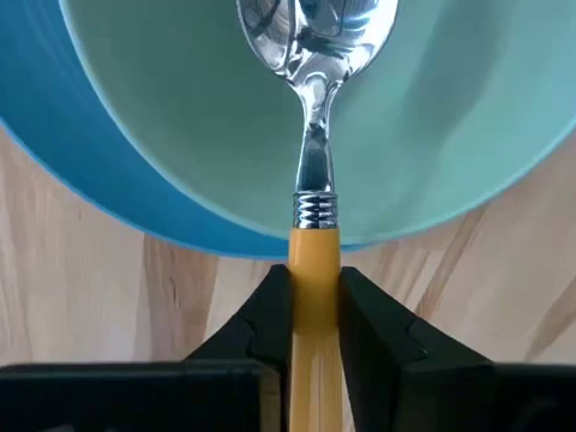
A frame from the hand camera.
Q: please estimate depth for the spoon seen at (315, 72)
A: 4.0 inches.
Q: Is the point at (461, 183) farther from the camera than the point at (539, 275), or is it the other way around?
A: The point at (539, 275) sits farther back.
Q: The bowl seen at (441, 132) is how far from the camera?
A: Looks like 5.5 inches.
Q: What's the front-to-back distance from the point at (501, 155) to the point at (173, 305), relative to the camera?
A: By about 4.6 inches.
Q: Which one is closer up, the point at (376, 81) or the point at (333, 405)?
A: Looks like the point at (333, 405).
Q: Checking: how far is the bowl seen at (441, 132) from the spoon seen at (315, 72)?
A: 2.5 inches
